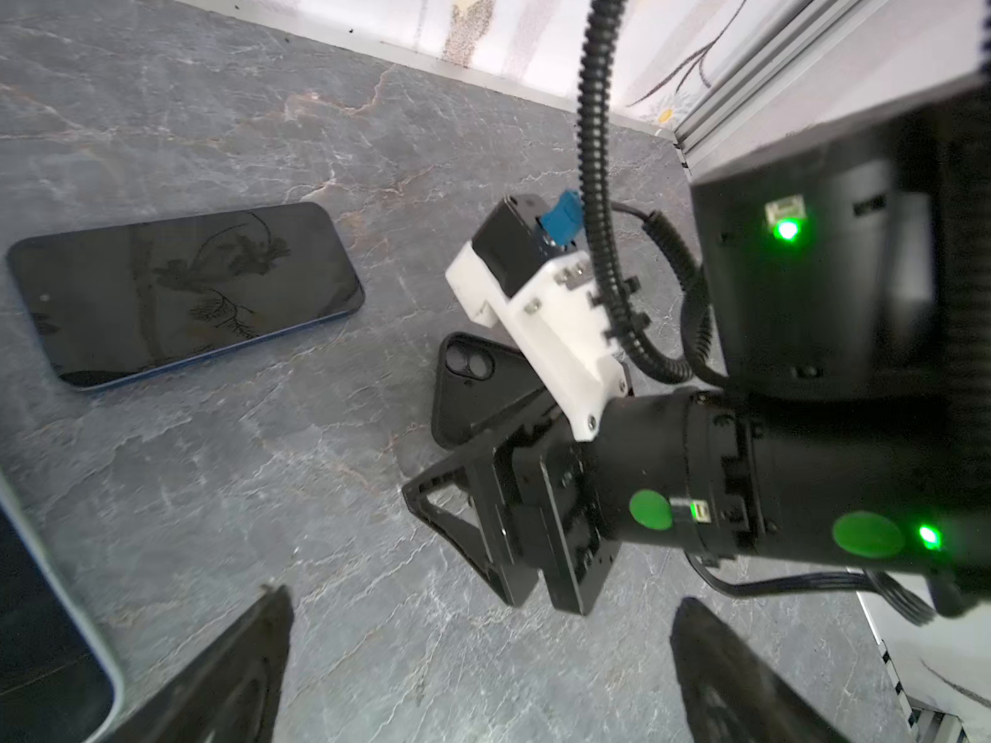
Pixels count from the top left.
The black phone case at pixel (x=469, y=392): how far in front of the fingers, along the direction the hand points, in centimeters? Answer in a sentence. The forward offset of the black phone case at pixel (x=469, y=392) from the gripper's fingertips along the approach axis is 18.9 cm.
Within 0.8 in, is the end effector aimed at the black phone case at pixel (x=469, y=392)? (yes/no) No.
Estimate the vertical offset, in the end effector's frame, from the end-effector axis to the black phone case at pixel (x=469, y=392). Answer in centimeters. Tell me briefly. The gripper should go 5.2 cm down.
